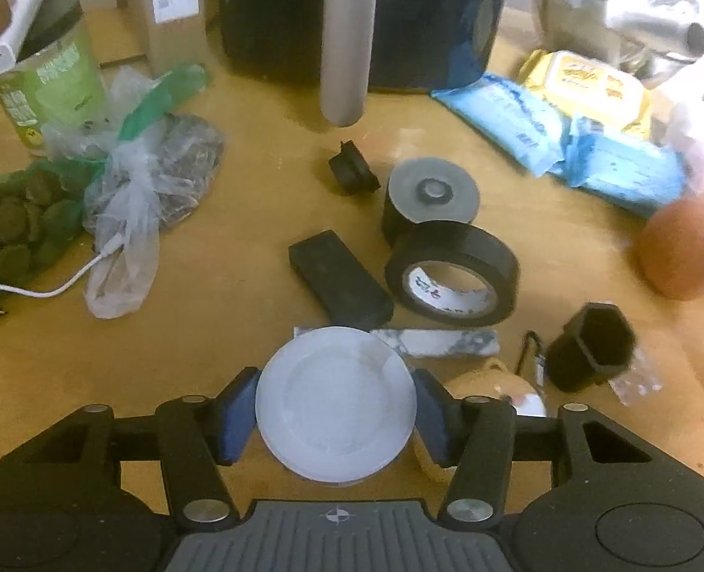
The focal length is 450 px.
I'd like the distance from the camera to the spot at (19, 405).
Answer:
Depth: 213 millimeters.
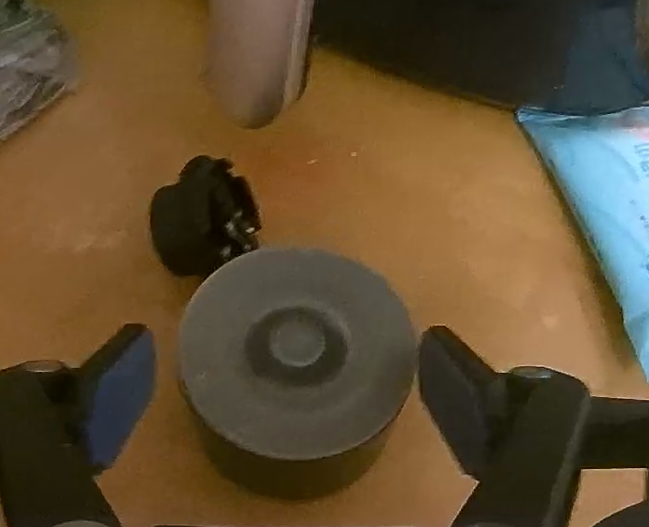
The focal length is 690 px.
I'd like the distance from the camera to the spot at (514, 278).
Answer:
Depth: 229 millimeters.
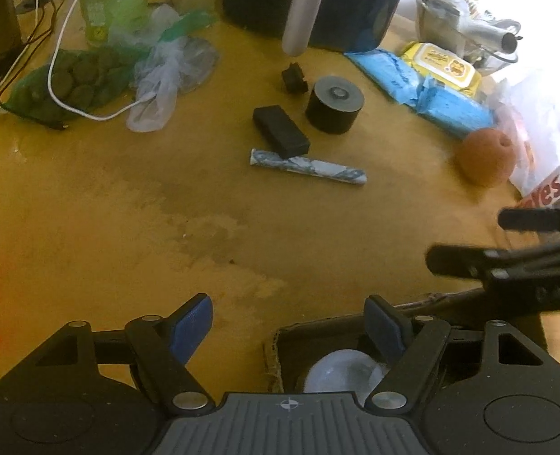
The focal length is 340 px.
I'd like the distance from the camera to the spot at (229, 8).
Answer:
Depth: 410 millimeters.
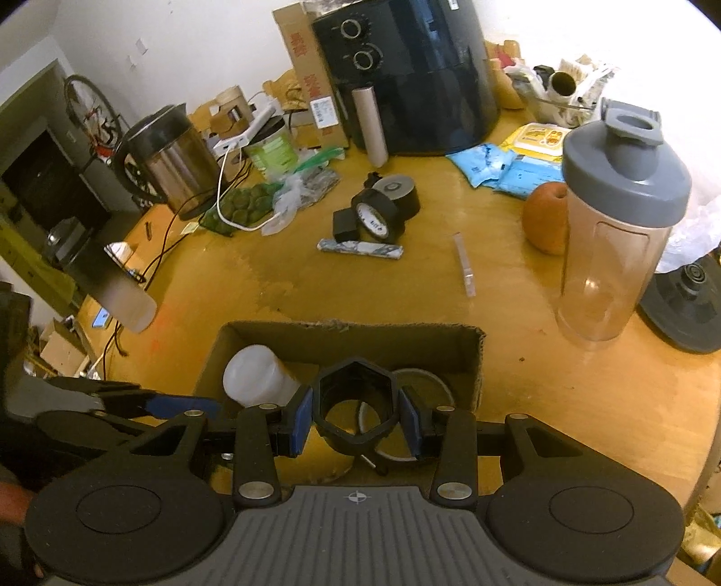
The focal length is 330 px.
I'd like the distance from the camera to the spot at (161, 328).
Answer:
Depth: 476 millimeters.
